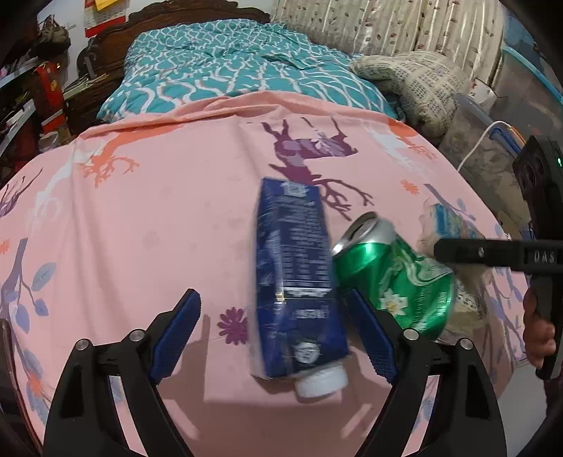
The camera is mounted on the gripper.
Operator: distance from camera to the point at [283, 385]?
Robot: I'd estimate 11.5 cm.
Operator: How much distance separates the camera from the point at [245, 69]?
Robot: 59.1 cm or so.
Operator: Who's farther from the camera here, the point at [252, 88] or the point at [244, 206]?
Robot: That's the point at [252, 88].
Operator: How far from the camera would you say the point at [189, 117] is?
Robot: Roughly 30.6 cm from the viewpoint.
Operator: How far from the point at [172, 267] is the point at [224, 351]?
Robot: approx 7.4 cm
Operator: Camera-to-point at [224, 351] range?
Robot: The point at [224, 351] sits about 12.3 cm away.
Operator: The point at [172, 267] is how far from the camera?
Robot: 15.1 cm, roughly.
